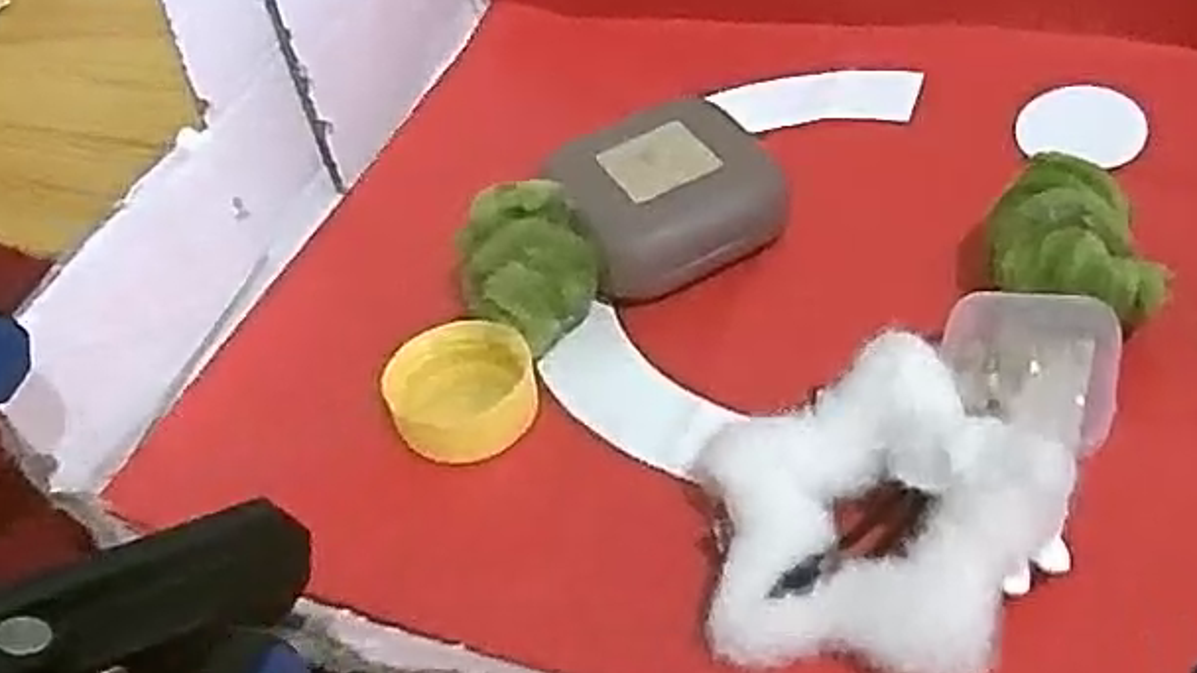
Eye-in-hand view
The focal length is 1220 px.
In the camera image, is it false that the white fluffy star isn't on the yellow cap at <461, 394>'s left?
no
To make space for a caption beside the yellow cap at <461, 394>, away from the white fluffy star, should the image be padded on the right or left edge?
left
